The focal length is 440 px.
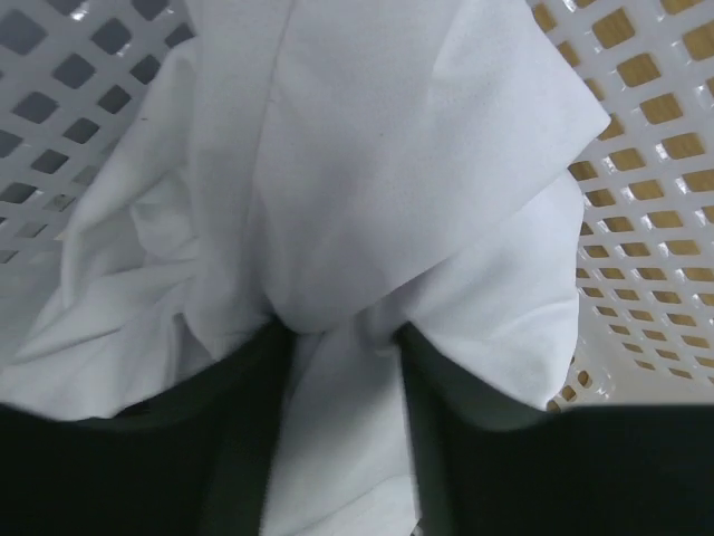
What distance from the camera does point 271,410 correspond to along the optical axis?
10.9 cm

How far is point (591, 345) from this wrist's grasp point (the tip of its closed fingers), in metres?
0.118

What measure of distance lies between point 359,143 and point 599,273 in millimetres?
120

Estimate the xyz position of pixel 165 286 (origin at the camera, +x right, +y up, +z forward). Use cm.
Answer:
(-6.0, -0.4, 13.4)

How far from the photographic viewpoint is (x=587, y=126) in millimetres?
106

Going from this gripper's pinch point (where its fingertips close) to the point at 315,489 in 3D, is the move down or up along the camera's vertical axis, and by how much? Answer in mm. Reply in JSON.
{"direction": "down", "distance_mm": 46}

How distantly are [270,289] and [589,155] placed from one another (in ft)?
0.329

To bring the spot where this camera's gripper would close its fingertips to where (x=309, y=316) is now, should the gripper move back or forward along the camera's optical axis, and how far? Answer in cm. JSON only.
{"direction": "back", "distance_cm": 2.8}

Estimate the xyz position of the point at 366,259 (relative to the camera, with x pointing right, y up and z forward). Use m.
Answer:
(0.002, 0.003, 0.110)

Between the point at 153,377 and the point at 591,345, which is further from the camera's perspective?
the point at 591,345

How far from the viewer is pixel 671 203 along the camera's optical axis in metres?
0.120

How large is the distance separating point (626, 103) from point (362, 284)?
7.7 centimetres

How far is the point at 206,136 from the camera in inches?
4.15

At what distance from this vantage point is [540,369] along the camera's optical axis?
12.9 cm

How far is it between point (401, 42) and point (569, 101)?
0.044 metres

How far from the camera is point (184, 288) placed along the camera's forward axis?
0.431 feet

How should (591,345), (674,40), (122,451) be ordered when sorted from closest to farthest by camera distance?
(122,451) < (674,40) < (591,345)

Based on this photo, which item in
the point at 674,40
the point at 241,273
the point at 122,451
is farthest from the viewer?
the point at 241,273

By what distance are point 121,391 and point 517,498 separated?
12.8cm

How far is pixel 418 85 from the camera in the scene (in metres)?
0.095

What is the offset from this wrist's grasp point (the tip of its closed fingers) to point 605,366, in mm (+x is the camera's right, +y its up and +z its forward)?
(119, -24, 49)

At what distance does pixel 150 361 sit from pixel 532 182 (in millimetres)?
119

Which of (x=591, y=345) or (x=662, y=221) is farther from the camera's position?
(x=591, y=345)

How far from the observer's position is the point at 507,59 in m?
0.099

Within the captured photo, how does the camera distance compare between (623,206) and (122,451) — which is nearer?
(122,451)

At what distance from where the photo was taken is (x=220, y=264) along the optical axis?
4.62 inches

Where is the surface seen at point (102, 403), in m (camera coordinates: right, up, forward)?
(-0.080, -0.040, 0.134)
